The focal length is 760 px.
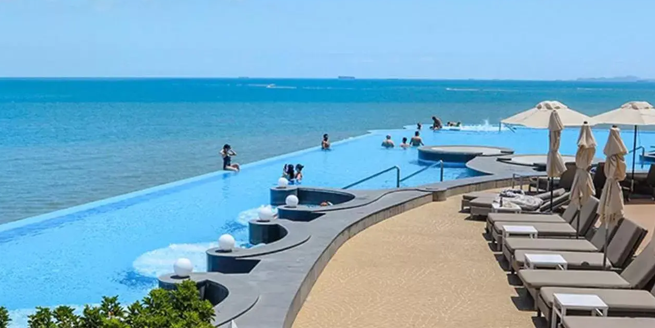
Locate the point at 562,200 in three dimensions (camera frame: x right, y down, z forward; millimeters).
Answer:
(4756, 745, 15672)

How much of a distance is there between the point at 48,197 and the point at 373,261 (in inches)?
635

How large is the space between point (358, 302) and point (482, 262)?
2919mm

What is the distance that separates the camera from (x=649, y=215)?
1532 cm

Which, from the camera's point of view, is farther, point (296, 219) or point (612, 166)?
point (296, 219)

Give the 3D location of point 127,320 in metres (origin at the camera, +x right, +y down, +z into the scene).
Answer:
(-1.82, 1.43, 6.83)

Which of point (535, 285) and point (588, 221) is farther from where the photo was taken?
point (588, 221)

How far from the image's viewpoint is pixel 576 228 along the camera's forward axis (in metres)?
12.3

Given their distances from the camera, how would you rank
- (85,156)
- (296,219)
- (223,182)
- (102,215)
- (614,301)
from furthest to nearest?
(85,156) > (223,182) > (102,215) > (296,219) > (614,301)

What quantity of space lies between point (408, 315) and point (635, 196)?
10.6 m

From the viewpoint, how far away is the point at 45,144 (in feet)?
147

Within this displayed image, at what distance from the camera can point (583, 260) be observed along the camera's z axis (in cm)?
1006

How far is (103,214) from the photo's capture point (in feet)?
62.6

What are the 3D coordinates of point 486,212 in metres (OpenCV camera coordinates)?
(3.06, 0.93, 14.85)

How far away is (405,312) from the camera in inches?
352

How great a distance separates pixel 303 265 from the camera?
33.1 ft

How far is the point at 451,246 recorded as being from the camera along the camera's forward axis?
495 inches

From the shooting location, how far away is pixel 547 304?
328 inches

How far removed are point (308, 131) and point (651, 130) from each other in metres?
22.8

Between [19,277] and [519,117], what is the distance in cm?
1114

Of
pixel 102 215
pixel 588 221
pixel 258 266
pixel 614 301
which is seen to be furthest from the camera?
pixel 102 215

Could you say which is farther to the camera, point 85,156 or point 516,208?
point 85,156

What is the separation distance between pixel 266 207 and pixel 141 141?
33.4 metres
